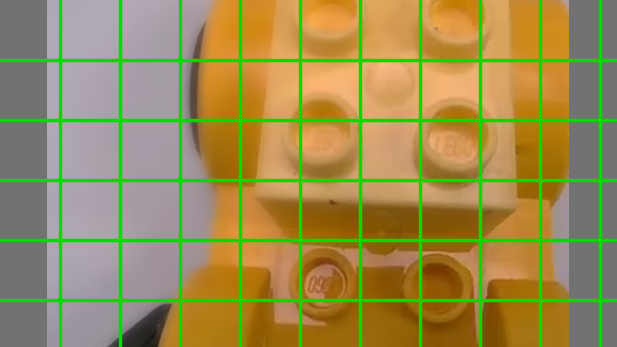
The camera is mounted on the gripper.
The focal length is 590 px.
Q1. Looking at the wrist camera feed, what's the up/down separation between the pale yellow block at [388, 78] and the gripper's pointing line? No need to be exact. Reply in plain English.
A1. I'd say 2 in up.

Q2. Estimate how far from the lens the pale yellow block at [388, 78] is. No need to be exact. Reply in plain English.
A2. Approximately 3 in.

